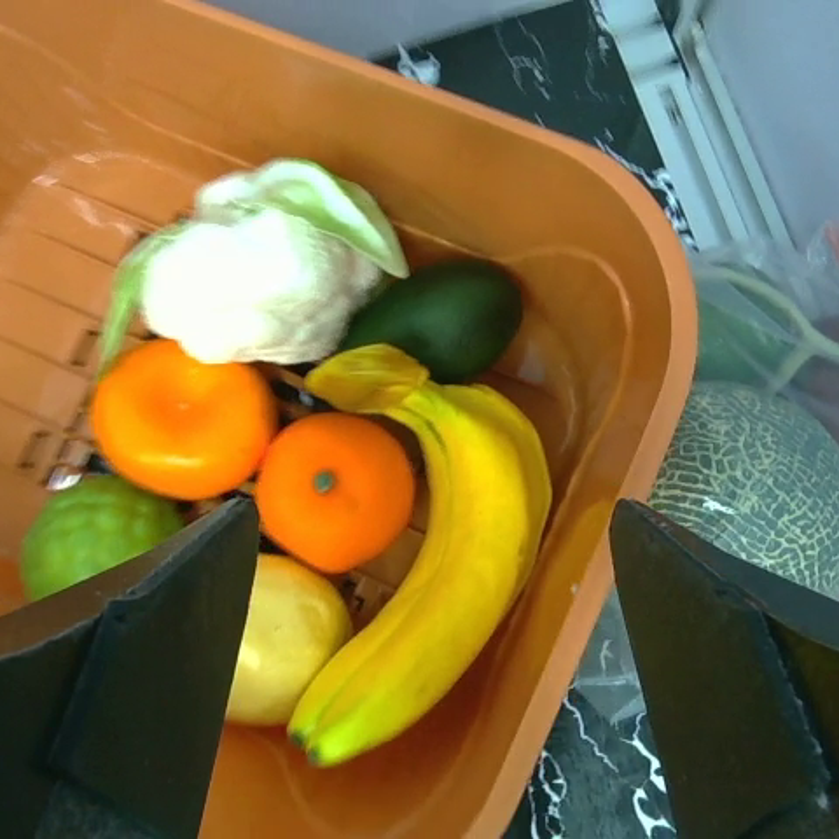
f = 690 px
Reading the image from left to right, which do you come to first, the fruit at <334, 488> or the banana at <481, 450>? Answer: the fruit
If a spotlight sweeping sideways lit the fruit at <334, 488> first and then the banana, which way was it moving, right or left? Answer: right
